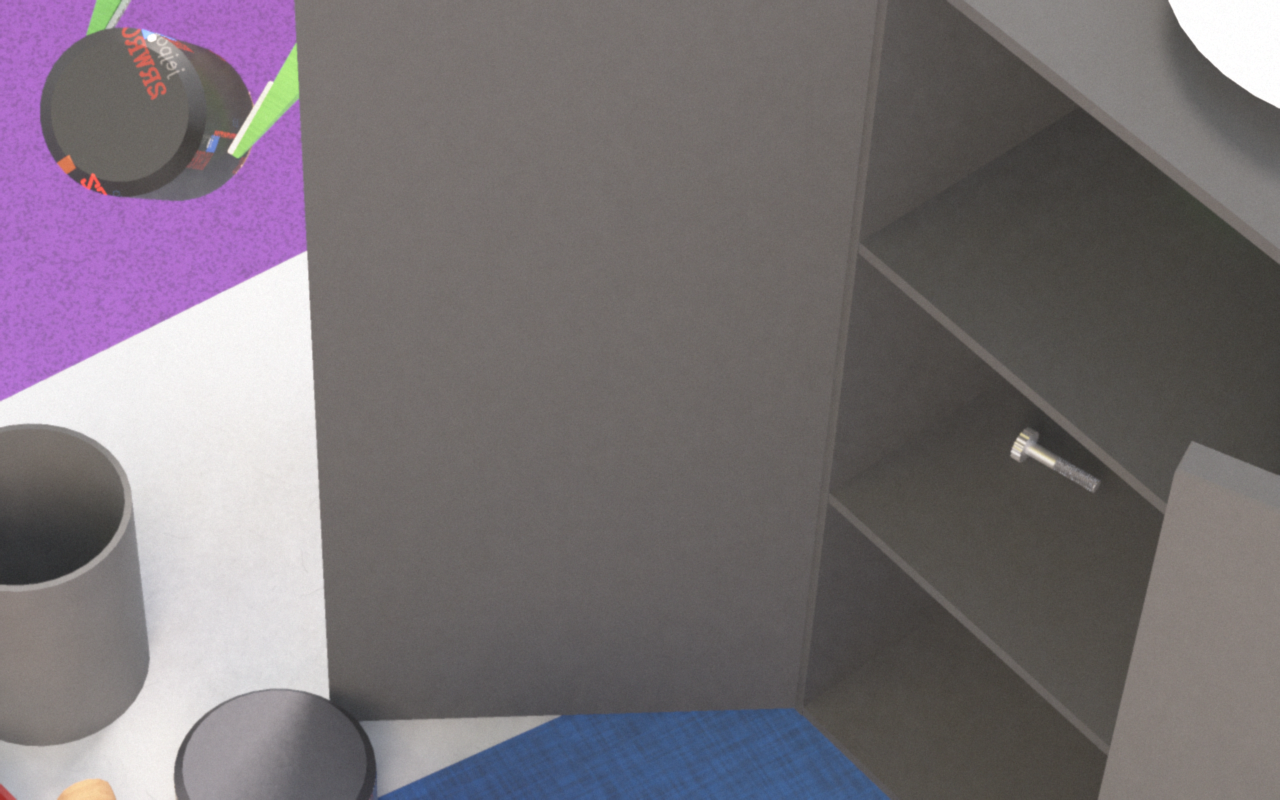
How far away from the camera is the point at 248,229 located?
2927 mm

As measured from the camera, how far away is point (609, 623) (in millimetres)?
1529

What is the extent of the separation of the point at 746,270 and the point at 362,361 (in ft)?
0.502

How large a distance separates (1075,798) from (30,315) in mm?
1484

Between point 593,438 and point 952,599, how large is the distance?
156 mm

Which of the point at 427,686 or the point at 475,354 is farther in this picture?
the point at 427,686

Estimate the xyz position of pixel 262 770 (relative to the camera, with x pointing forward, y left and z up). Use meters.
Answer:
(1.514, 0.158, -0.155)

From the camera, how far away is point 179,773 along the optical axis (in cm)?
151.3

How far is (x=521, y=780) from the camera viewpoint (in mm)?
1558

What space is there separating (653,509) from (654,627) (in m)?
0.080

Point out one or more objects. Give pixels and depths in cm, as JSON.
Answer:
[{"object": "bolt", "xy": [1050, 459], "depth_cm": 147.1}]

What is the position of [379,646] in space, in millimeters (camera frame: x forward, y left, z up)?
(1531, 110, -104)

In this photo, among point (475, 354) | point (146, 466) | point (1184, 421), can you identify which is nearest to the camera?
point (1184, 421)

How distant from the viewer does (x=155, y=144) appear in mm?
1447

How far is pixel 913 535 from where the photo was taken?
1.455 metres

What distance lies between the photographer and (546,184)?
1322 millimetres

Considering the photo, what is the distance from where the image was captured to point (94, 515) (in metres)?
1.568

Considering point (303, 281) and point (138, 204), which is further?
point (138, 204)
